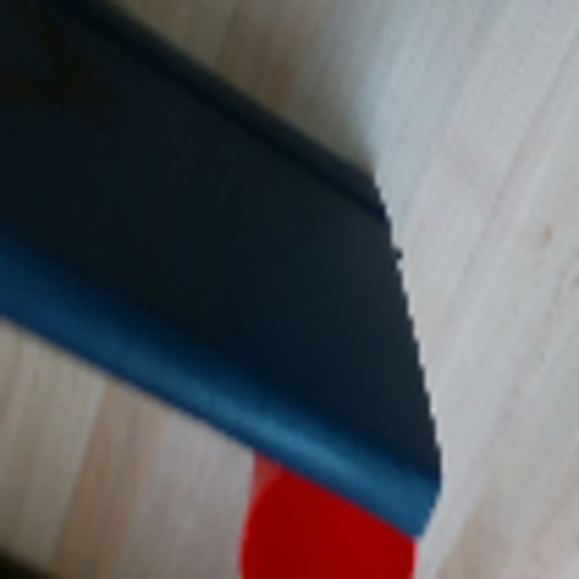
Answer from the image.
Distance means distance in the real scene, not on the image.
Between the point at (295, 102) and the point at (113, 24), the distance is 8.3 cm.
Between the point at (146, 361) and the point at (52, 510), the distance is 23.4 cm.
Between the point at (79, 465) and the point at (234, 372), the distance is 21.8 cm.
